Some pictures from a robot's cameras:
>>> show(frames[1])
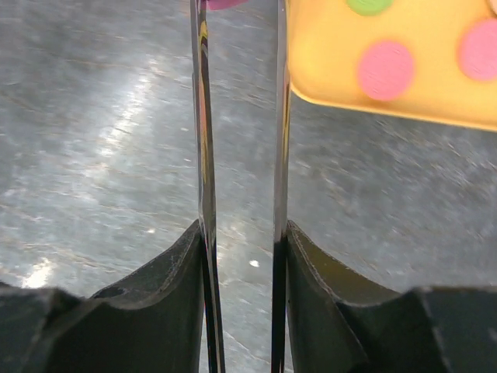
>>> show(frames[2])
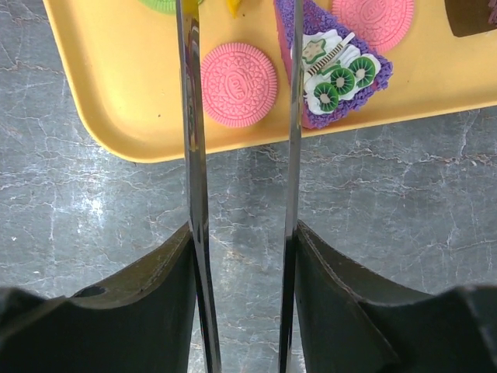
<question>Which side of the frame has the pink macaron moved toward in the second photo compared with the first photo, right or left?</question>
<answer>left</answer>
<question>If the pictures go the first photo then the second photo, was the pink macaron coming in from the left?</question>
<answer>no</answer>
